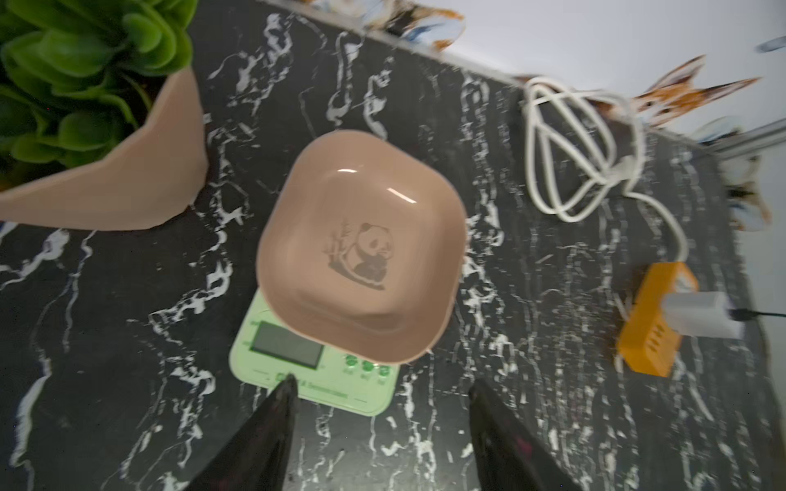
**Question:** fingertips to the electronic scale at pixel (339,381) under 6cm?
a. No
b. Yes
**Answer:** a

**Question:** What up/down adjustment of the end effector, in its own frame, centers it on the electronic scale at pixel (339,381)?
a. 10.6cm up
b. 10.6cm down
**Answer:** b

